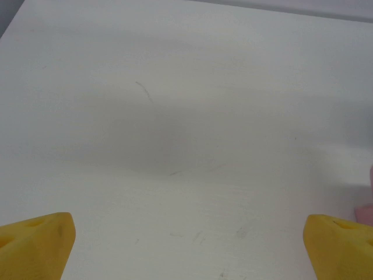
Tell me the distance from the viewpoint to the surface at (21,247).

Around 66 millimetres.

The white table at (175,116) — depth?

Around 306 millimetres.

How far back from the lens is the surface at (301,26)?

Around 390 millimetres.

